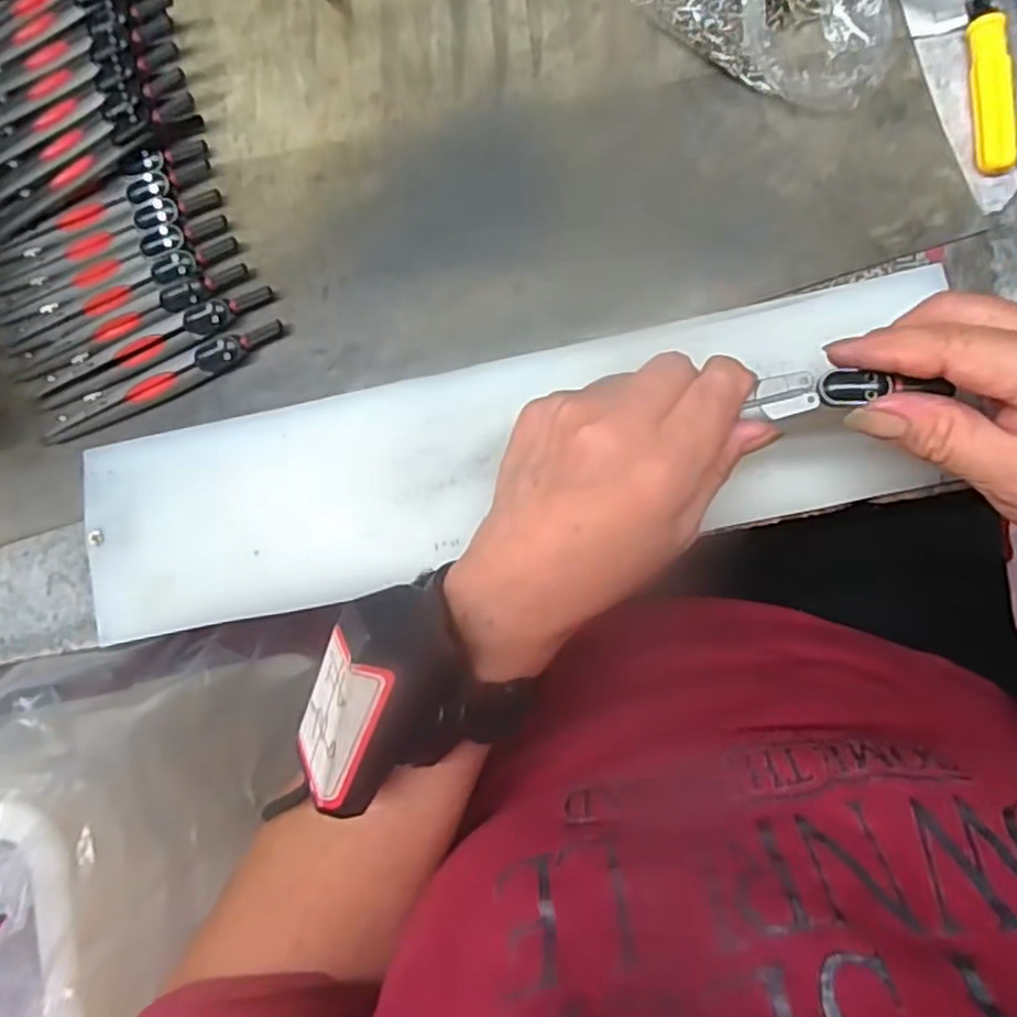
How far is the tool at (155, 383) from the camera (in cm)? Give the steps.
Edges: (47, 440), (284, 323)
Actual size across the line of sight ≈ 12.7 cm
Apparent size = √((284 − 47)² + (440 − 323)²) = 264 px
Focal length ≈ 730 px
Distance from the camera = focal length × actual size ÷ apparent size = 730 × 12.7 ÷ 264 = 35.1 cm
